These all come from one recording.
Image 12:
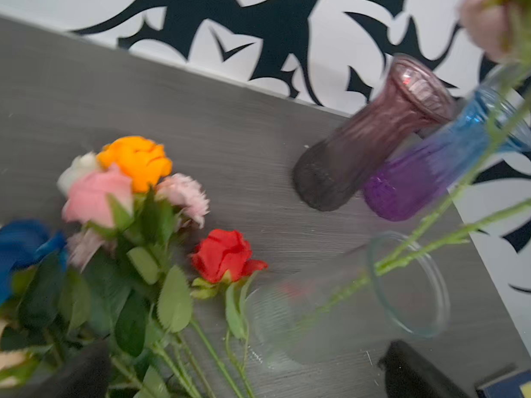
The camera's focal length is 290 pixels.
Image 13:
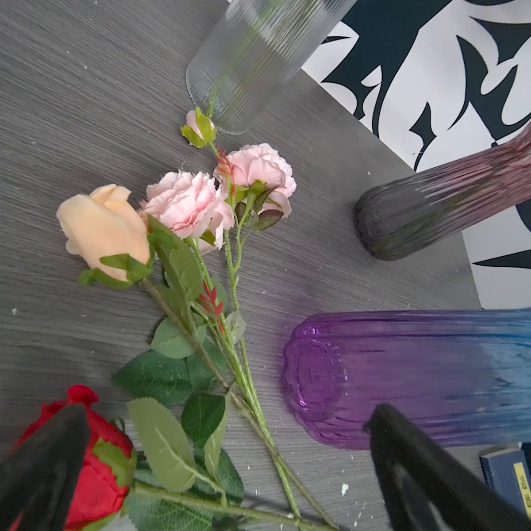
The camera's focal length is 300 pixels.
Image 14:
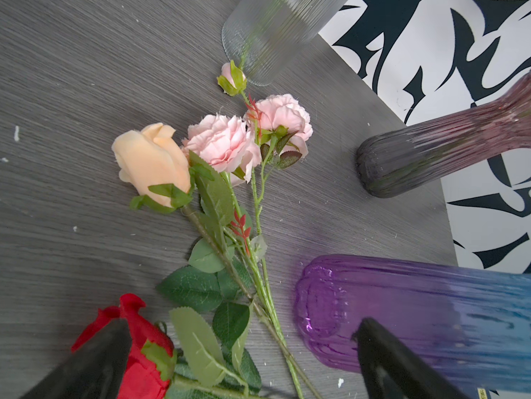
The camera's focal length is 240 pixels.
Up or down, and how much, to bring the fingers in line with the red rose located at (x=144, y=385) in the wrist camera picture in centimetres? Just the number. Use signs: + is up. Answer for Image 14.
-5.3

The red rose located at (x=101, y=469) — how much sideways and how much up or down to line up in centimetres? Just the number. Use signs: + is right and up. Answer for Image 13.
(-5.6, -5.7)

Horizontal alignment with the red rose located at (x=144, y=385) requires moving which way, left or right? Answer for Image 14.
left

